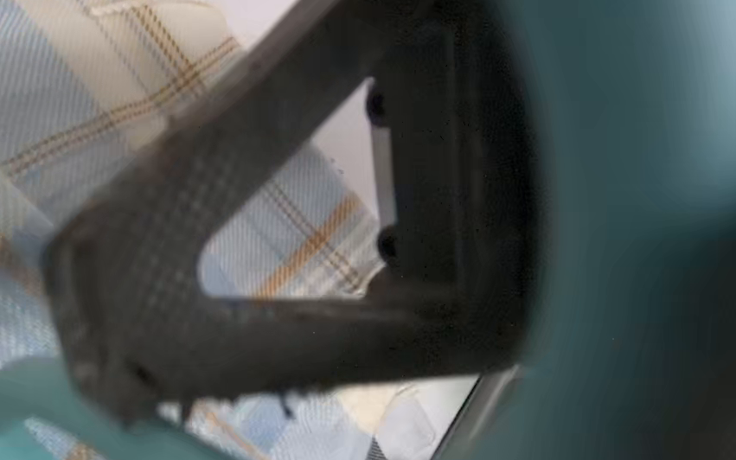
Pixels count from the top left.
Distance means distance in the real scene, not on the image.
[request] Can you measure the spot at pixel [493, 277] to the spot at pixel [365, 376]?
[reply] 2.7cm.
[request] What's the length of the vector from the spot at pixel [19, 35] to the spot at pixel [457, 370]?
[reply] 22.2cm.
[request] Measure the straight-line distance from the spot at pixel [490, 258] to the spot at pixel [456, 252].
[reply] 0.6cm.
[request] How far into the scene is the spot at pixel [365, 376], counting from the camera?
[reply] 7.9cm.
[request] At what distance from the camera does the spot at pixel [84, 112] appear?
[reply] 23.3cm.
